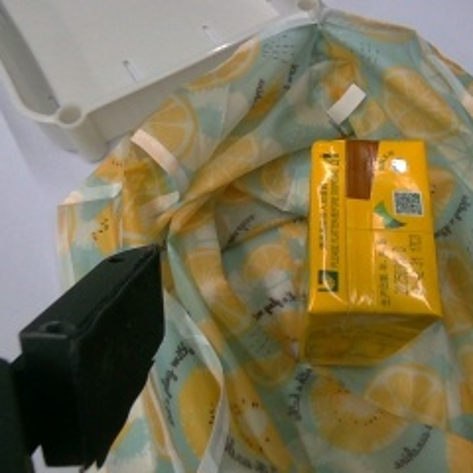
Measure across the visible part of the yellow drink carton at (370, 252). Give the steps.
Actual span ≈ 3.9 cm
Opposite edges: (310, 252), (436, 252)
Span in the image = 436 - 310 = 126 px
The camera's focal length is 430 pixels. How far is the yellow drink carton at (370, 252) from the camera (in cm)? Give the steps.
Depth = focal length * actual span / span in the image = 430 * 3.9 / 126 = 13.3 cm
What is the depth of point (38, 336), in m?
0.062
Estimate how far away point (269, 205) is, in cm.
24.7
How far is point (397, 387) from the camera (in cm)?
21.7
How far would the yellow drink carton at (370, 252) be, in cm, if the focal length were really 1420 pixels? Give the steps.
Depth = focal length * actual span / span in the image = 1420 * 3.9 / 126 = 44.0 cm
